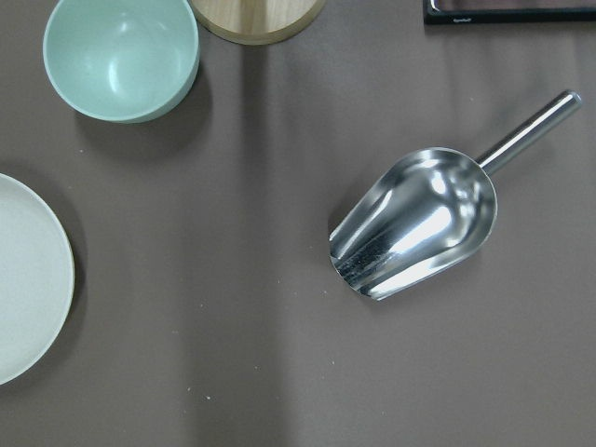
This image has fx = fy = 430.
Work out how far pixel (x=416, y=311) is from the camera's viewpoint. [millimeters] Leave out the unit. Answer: 389
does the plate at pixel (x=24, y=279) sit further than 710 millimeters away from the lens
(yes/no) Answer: No
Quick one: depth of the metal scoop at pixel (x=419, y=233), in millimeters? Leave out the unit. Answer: 368
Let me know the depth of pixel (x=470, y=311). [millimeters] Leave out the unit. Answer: 386
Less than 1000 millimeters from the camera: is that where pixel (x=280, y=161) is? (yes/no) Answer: Yes
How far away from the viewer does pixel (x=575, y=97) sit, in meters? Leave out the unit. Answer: 0.34
